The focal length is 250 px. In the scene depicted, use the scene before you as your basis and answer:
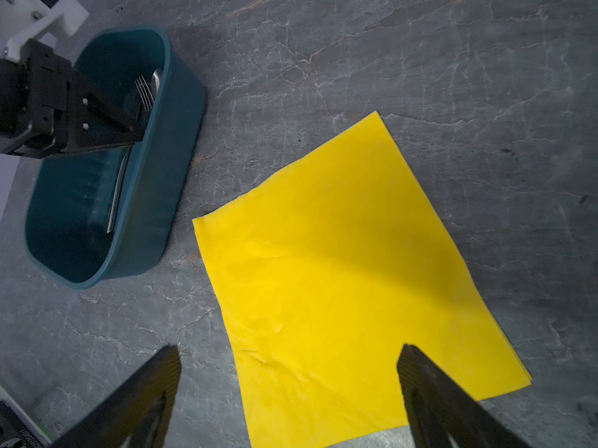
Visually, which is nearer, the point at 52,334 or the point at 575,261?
the point at 575,261

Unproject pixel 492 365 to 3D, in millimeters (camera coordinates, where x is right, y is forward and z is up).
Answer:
(120, 166, -82)

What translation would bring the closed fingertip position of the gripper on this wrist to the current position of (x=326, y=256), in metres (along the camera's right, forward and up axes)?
(0.027, 0.112, 0.023)

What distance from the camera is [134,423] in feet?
0.252

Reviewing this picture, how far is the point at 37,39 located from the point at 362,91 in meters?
0.281

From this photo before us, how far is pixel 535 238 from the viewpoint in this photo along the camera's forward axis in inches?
6.59

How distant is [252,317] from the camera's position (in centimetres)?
22.4

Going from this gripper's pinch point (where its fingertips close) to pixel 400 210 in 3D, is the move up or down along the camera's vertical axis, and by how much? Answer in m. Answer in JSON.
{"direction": "up", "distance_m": 0.057}

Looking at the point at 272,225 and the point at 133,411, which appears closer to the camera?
the point at 133,411

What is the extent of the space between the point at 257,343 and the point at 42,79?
0.864 ft

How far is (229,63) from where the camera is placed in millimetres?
278

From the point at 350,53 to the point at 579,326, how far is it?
0.243 metres

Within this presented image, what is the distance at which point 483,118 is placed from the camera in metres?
0.185

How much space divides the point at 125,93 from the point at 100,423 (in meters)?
0.379

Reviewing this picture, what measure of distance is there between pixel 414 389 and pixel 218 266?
19.1 centimetres

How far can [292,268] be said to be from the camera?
217mm

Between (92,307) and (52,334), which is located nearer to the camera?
(92,307)

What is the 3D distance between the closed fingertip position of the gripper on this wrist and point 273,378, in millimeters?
135

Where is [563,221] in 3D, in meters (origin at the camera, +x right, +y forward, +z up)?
(0.163, 0.164, 0.002)

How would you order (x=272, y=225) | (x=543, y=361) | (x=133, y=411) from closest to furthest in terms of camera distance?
(x=133, y=411)
(x=543, y=361)
(x=272, y=225)

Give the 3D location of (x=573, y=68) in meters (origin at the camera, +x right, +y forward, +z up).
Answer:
(0.181, 0.171, 0.097)

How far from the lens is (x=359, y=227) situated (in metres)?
0.202

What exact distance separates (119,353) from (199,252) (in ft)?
0.483

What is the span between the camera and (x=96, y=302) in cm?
30.2

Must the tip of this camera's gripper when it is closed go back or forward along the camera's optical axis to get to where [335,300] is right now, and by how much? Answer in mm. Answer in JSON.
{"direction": "forward", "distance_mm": 105}

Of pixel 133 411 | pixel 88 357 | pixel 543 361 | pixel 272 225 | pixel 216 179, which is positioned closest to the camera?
pixel 133 411

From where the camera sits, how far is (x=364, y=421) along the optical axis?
18.5cm
